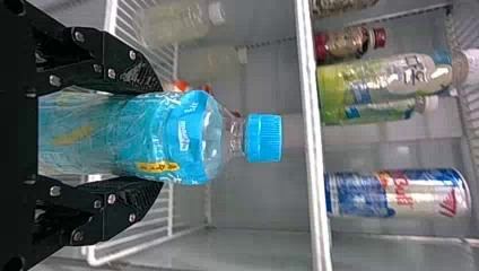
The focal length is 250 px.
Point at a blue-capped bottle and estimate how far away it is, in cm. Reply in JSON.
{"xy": [165, 137], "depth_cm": 13.9}
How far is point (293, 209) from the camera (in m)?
0.56
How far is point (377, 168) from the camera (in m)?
0.53
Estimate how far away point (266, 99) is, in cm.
63.8
